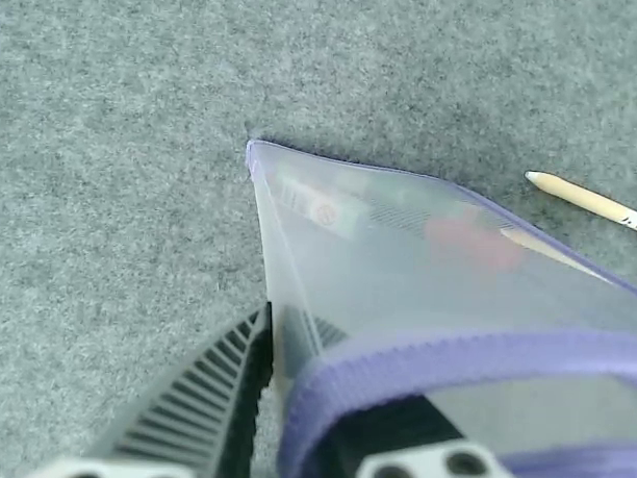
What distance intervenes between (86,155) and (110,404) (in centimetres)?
14.1

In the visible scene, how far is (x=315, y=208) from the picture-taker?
227 millimetres

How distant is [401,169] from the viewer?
29.0cm

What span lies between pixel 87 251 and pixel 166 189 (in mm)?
55

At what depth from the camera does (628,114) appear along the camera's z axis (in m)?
0.312

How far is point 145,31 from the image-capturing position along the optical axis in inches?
10.74

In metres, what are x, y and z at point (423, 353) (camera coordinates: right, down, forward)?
(0.022, 0.024, 0.098)

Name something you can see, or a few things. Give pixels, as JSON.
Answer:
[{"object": "pouch", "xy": [397, 272]}]

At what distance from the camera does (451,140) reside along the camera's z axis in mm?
295

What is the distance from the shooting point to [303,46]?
285 mm

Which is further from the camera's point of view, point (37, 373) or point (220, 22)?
point (220, 22)

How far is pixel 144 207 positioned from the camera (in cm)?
26.9

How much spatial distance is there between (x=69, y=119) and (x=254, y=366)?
0.220m

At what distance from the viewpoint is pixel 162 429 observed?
0.086 metres

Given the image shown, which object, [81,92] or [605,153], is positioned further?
[605,153]

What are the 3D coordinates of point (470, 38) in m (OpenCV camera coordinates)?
(0.096, -0.127, 0.300)

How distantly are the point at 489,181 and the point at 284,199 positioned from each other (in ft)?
0.469

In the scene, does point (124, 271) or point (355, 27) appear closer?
point (124, 271)
